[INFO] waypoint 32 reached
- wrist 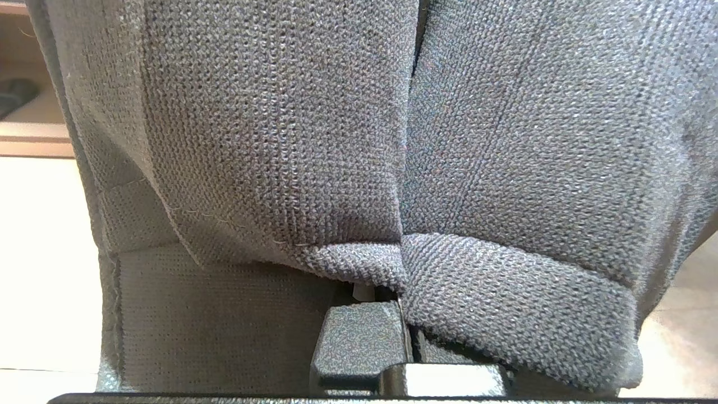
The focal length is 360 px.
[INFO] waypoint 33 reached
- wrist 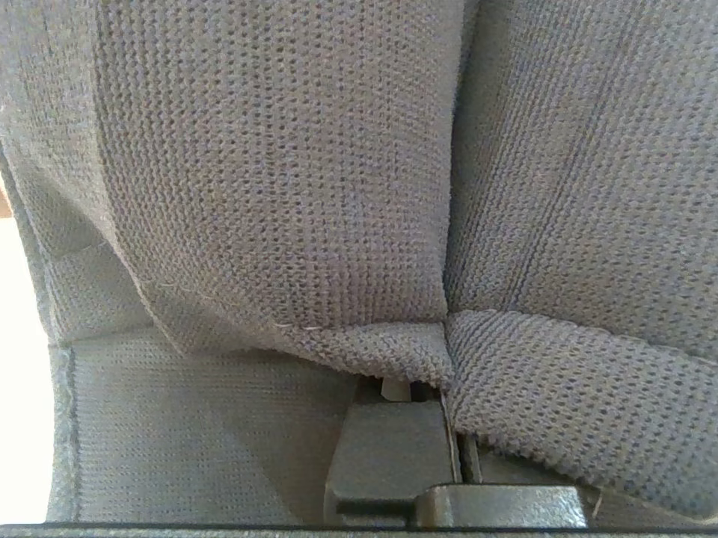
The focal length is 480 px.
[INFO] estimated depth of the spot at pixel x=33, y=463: 762 millimeters
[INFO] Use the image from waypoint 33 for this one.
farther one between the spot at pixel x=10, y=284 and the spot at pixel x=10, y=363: the spot at pixel x=10, y=284
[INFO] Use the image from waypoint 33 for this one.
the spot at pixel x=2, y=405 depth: 830 millimeters
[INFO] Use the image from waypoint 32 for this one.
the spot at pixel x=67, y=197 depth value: 978 millimeters
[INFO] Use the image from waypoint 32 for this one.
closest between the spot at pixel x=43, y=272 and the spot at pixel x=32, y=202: the spot at pixel x=43, y=272
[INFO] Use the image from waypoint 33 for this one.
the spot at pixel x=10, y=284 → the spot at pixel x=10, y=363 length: 216 millimeters
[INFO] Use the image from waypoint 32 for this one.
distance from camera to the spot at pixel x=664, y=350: 824 millimeters
